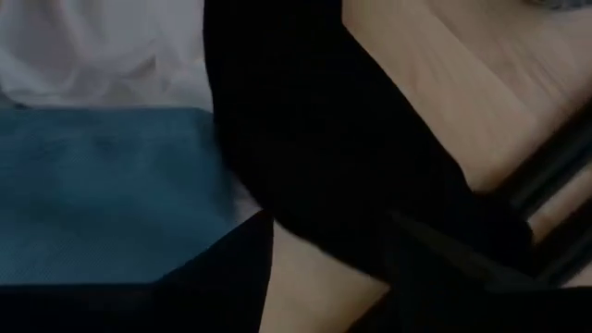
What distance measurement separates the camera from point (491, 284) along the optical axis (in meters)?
0.056

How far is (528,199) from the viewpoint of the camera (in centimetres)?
20.9

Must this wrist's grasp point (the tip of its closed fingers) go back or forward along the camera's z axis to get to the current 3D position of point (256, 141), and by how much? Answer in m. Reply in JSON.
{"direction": "forward", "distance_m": 0.098}

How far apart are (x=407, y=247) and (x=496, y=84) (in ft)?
0.599

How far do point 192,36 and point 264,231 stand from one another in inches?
6.78

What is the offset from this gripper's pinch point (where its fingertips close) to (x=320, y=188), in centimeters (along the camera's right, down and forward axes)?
(0.5, -0.5, 10.3)

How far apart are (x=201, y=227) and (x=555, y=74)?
0.253m

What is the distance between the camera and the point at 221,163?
19.9 centimetres

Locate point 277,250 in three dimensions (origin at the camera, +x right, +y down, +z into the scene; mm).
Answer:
(-16, 63, 231)

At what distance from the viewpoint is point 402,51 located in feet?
0.668

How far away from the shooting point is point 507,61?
203mm

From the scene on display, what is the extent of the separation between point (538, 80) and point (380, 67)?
0.360ft

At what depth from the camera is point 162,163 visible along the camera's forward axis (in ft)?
0.583

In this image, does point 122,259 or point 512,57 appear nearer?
point 122,259

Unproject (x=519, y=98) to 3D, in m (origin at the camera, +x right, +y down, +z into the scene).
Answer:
(0.154, -0.049, 0.207)

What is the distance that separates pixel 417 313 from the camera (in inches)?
3.07

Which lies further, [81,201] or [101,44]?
[101,44]

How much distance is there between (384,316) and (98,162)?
0.705 feet

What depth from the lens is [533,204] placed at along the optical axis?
20.9cm

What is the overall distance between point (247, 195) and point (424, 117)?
13.6 cm

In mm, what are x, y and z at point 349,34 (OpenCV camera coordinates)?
(34, -91, 201)

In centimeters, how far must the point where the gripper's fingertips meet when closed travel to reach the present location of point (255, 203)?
11.5

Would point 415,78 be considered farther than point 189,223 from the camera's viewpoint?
Yes

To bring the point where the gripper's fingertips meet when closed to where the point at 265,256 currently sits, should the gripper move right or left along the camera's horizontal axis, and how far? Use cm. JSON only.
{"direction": "left", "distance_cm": 2.0}

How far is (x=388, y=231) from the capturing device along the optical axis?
95 mm
